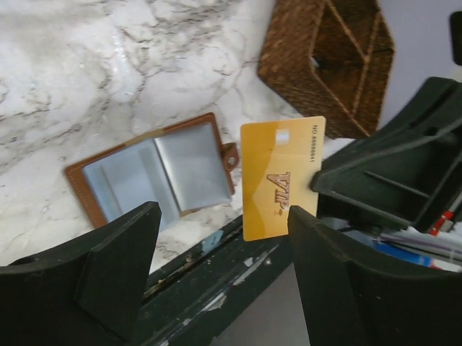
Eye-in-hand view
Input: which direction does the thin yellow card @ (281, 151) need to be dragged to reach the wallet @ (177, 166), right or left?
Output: left
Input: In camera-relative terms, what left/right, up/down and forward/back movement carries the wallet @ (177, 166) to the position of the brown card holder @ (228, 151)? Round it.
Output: 5 cm to the right / 2 cm up / 0 cm forward
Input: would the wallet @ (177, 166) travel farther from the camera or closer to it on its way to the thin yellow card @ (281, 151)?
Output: closer
